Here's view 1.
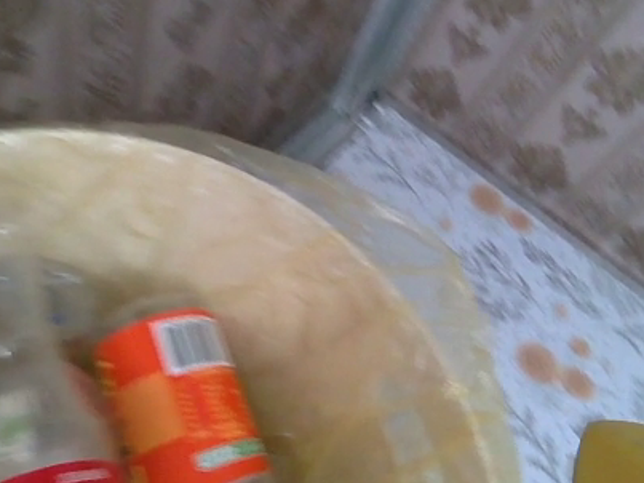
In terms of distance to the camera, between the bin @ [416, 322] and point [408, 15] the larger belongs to point [408, 15].
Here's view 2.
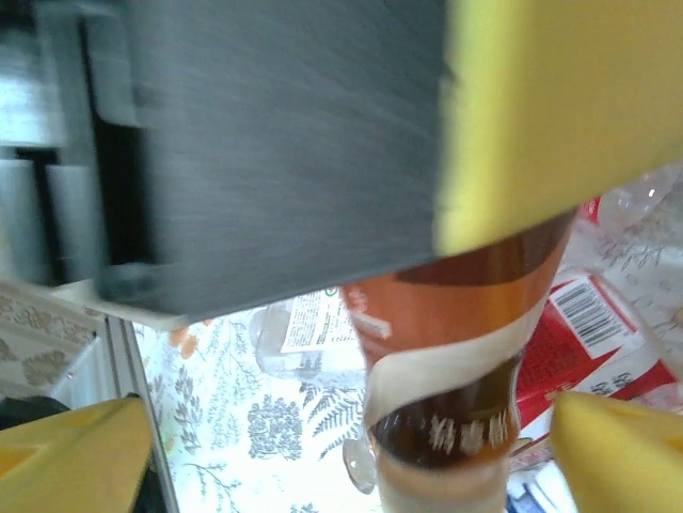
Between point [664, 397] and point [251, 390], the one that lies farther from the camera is point [251, 390].
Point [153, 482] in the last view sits 0.389 m from the camera.
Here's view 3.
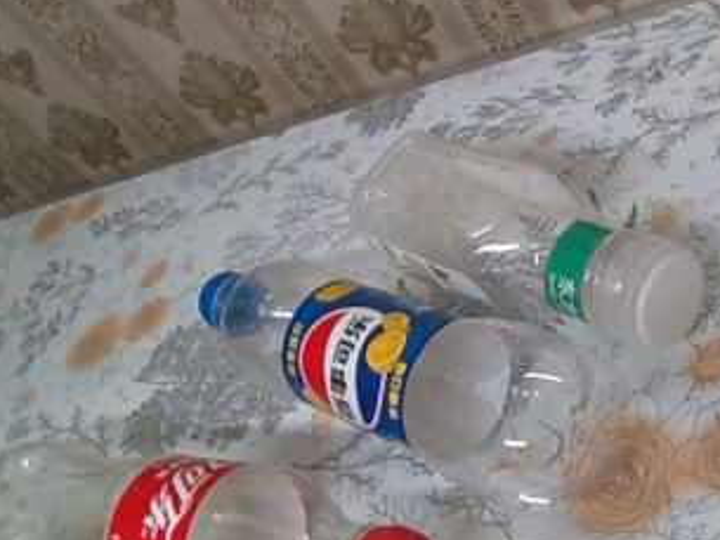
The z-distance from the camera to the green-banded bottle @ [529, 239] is 0.358 m.
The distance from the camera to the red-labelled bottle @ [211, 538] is 0.345 m.
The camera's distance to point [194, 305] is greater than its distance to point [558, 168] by 0.105 m.
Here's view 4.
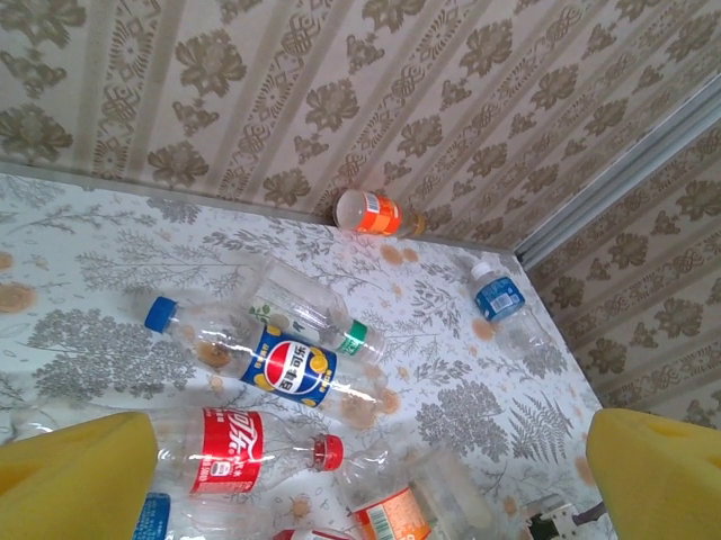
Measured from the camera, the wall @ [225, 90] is 0.461 m away.
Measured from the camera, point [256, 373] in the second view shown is 0.385 m away.
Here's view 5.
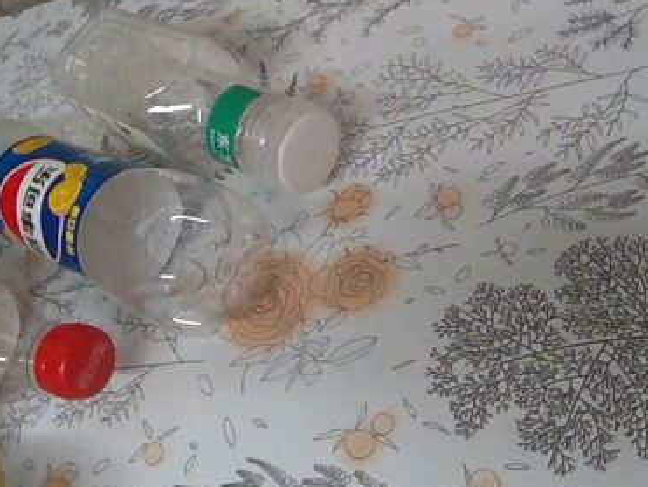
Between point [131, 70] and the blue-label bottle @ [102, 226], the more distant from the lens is point [131, 70].
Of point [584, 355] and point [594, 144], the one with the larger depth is point [594, 144].
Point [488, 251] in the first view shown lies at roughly 0.653 m from the camera.
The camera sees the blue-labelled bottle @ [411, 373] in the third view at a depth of 0.333 m.
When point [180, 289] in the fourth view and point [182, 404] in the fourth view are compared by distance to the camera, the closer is point [182, 404] in the fourth view.
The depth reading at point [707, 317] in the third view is 0.345 m.
